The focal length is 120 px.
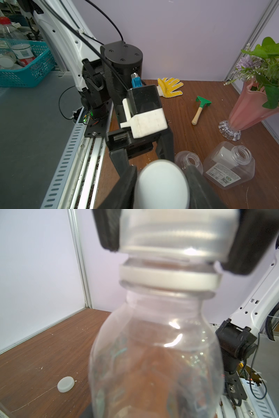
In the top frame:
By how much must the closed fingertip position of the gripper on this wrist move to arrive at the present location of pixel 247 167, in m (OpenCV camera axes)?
(0.239, 0.088, 0.149)

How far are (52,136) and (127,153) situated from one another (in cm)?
41.4

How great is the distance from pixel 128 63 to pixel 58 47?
0.803 ft

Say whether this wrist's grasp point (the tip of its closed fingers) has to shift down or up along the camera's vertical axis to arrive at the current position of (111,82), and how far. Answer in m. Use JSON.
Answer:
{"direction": "up", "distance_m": 0.086}

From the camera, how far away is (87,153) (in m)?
0.429

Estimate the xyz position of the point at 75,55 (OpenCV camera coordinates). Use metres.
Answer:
(-0.142, -0.106, 0.293)

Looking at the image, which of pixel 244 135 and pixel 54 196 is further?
pixel 244 135

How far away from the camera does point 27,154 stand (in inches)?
17.16

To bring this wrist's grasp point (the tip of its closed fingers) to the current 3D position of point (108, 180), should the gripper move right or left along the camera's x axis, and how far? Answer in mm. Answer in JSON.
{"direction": "left", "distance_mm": 104}

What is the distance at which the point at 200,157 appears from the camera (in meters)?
0.401

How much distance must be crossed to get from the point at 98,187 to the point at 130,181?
35.4 centimetres

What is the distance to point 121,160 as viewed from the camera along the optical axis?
0.533 ft

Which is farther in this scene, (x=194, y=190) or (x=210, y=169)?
(x=210, y=169)

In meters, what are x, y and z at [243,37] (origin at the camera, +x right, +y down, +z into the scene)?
(0.549, -0.331, 0.550)

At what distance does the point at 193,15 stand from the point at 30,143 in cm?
79.9

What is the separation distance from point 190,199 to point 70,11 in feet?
1.207

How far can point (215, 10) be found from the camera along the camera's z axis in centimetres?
49.2

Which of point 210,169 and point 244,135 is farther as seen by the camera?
point 244,135

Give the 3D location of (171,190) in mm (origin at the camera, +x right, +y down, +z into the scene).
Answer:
(22, 55, 77)

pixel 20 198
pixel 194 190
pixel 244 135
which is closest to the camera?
pixel 194 190

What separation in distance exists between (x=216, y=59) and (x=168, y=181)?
0.760 metres

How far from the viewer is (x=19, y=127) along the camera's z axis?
50.4cm

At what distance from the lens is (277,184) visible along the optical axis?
329mm

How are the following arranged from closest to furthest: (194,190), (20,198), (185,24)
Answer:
(194,190)
(20,198)
(185,24)

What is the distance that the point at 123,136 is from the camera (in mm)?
170

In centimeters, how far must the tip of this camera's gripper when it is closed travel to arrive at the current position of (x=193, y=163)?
19.1

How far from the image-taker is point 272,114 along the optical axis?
0.299 meters
